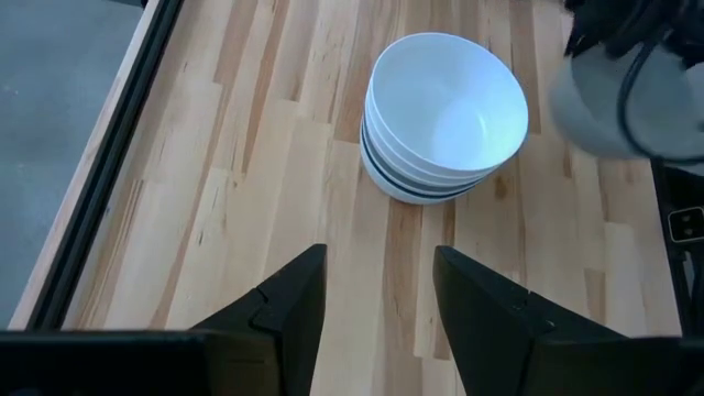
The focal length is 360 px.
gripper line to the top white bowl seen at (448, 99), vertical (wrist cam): up by 2.8 centimeters
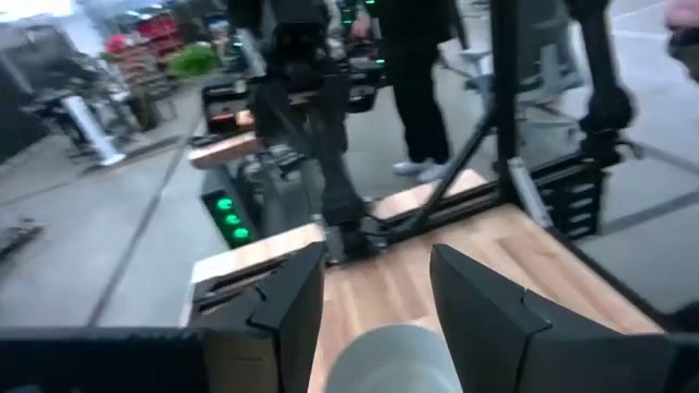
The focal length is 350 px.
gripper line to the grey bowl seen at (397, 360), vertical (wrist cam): down by 27.9 centimeters
